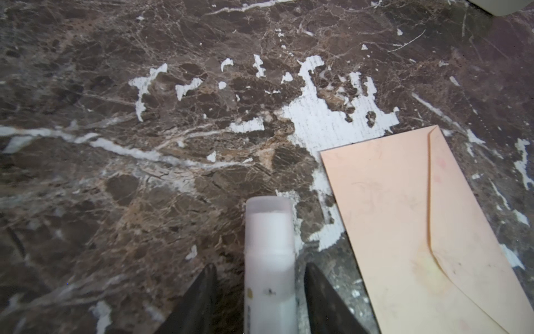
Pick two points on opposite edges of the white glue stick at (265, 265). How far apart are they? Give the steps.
True span ≈ 2.2 cm
Edges: (244, 265), (294, 265)
Span in pixels = 294 - 244 = 50 px
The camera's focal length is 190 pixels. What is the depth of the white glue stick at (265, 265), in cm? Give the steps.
Distance = focal length · true span / span in pixels = 190 · 2.2 / 50 = 8.4 cm
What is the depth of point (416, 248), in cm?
12.1
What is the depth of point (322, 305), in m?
0.07
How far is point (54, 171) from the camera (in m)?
0.10
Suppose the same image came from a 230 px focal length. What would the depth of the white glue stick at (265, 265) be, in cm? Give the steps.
Distance = focal length · true span / span in pixels = 230 · 2.2 / 50 = 10.1 cm
